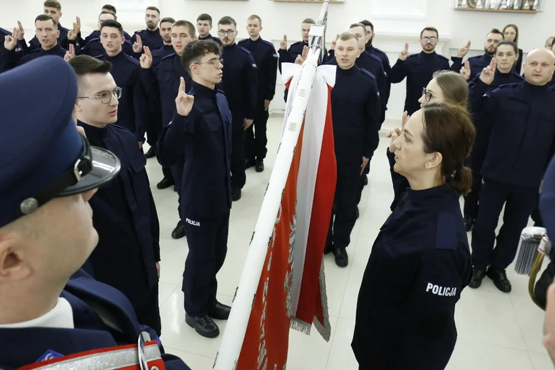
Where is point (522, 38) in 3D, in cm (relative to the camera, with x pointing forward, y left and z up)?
(616, -364, 217)

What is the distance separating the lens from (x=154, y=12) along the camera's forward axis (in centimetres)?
607

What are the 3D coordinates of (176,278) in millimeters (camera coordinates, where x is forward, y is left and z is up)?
(3197, 752, -698)

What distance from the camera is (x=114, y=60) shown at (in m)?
4.30

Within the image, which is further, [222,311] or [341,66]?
[341,66]

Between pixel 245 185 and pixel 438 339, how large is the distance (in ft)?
11.6

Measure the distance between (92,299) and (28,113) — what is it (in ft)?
1.59

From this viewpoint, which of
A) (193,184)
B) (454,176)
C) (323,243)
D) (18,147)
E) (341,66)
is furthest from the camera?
(341,66)

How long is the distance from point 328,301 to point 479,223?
1.30m

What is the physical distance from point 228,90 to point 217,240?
251cm

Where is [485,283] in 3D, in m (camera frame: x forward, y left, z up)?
(3.29, -1.61, -0.76)

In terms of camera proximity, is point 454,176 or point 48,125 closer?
point 48,125

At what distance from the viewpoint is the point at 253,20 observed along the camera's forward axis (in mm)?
5620

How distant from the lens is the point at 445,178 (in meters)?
1.61

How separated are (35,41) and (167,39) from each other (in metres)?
2.18

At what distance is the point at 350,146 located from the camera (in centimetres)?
342

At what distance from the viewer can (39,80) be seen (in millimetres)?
671

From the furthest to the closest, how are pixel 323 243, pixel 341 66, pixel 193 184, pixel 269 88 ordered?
pixel 269 88 → pixel 341 66 → pixel 193 184 → pixel 323 243

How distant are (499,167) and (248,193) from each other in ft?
8.34

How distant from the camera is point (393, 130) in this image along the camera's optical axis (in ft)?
6.67

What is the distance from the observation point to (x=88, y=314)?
0.88 m

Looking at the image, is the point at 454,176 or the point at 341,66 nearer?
the point at 454,176

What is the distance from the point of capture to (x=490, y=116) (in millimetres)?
3170
